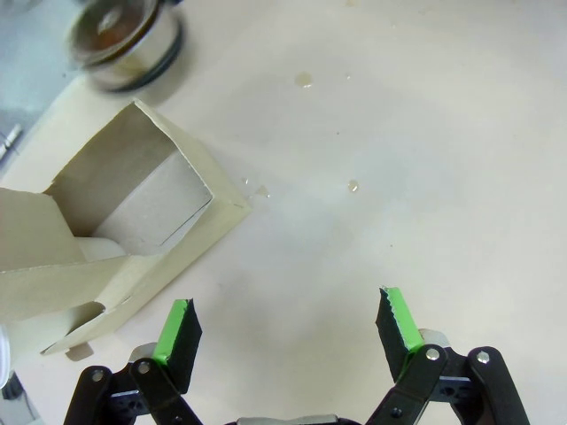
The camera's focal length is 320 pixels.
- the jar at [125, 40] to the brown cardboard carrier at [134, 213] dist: 14.7 cm.
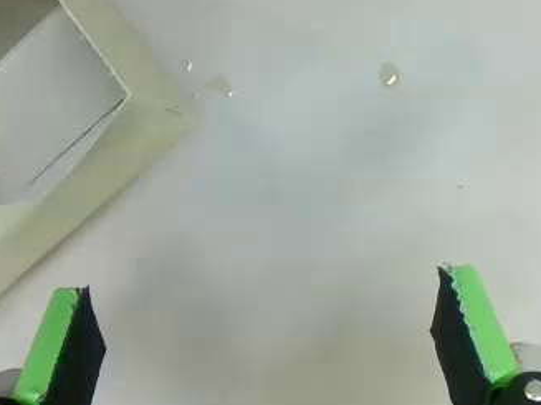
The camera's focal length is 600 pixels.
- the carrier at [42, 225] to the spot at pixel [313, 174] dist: 10.8 cm.
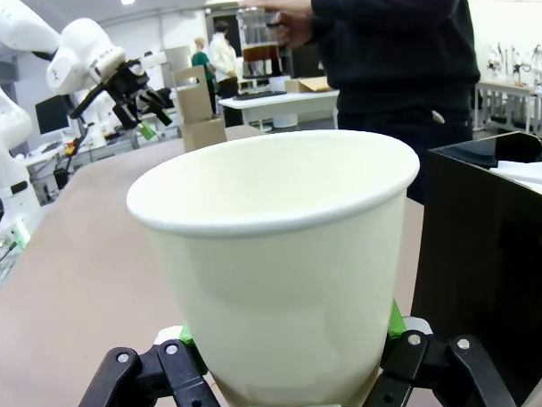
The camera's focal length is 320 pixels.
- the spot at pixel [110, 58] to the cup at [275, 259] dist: 68.4 cm.
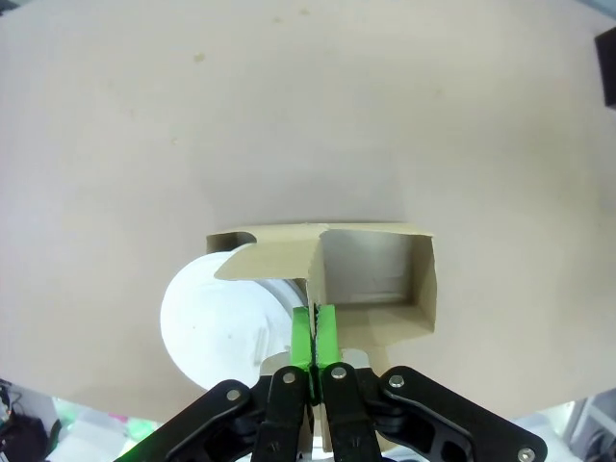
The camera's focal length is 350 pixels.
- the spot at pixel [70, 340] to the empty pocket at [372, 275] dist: 38.3 cm.
